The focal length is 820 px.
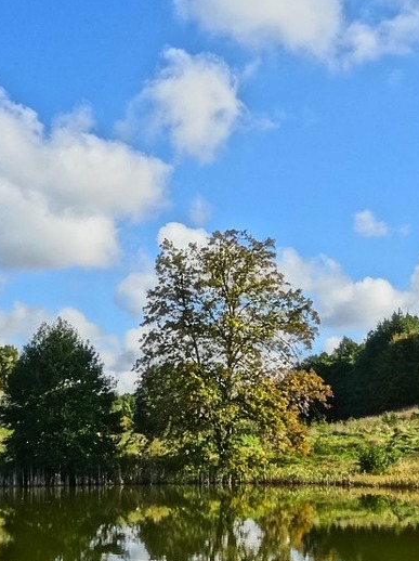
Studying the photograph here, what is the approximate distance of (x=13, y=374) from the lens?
43.5 metres

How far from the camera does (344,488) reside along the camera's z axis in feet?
117

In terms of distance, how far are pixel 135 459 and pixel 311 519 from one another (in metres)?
19.0

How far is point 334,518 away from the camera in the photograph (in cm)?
2580

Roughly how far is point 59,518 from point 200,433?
1184cm

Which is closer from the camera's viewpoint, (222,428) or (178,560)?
(178,560)

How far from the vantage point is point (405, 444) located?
41.6m

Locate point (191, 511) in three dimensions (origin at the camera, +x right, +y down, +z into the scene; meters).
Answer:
(-0.69, 8.51, 29.75)

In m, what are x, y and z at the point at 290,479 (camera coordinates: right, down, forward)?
(3.81, 9.51, 38.92)

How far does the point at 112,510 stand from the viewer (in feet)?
102

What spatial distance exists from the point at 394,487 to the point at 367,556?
53.2 ft

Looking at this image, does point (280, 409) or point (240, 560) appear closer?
point (240, 560)

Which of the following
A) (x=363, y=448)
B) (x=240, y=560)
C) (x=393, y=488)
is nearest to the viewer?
(x=240, y=560)

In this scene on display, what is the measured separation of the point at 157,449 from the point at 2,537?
21789 mm

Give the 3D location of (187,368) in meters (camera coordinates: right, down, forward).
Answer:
(-1.04, 4.21, 38.25)

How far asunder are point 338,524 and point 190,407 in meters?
14.6

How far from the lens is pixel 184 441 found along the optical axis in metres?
39.2

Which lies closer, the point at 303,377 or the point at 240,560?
the point at 240,560

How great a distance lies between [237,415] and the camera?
1512 inches

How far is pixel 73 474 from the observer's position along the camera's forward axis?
42682mm

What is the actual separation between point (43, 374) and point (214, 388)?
9.90 m

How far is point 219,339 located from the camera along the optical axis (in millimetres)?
39257

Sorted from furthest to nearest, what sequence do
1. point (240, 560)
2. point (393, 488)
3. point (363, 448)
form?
point (363, 448)
point (393, 488)
point (240, 560)
